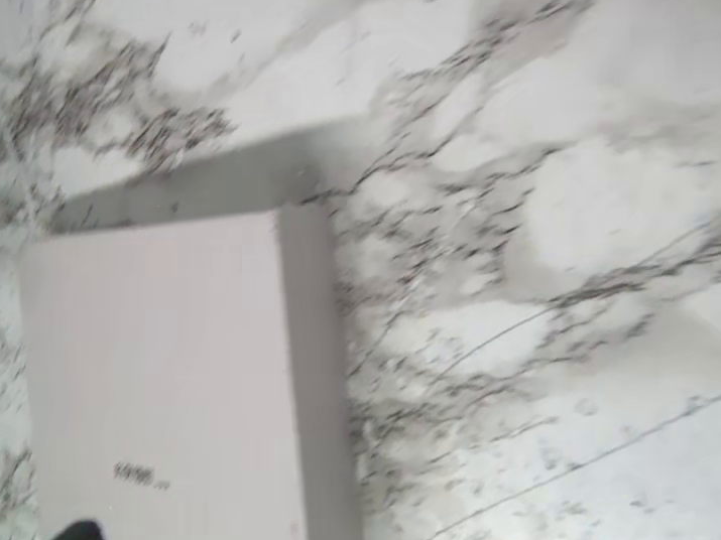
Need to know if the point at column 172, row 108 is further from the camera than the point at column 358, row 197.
Yes.
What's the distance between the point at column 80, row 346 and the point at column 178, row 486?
In the real scene, the point at column 80, row 346 and the point at column 178, row 486 are separated by 8.0 cm, point to point.
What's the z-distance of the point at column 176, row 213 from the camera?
The camera is separated from the point at column 176, row 213 by 33.9 cm.
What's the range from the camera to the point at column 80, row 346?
The distance between the camera and the point at column 80, row 346 comes out to 33.1 cm.
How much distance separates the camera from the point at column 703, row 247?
The estimated depth of the point at column 703, row 247 from the camera is 21.1 cm.
